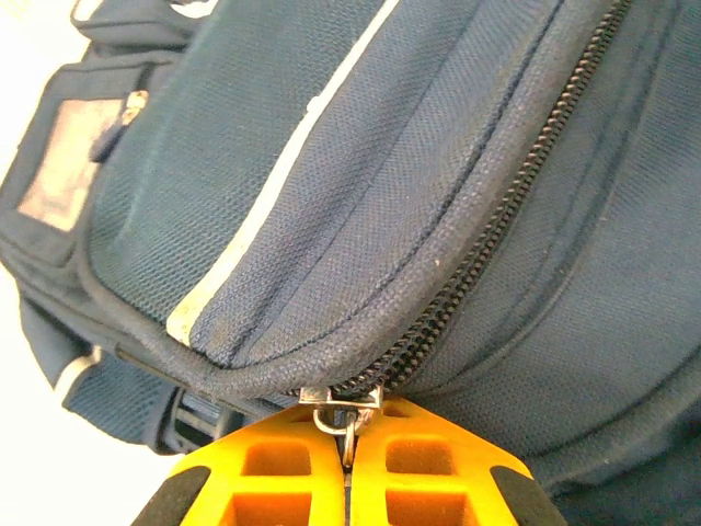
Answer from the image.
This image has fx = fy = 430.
Looking at this photo, what's the depth of point (129,469) (centimetres)?

25.3

Find out if point (85,467) is farther than 10cm from the camera
True or false?

True.

Which one is closer to the lens, point (369,427) or point (112,460), in this image?

point (369,427)

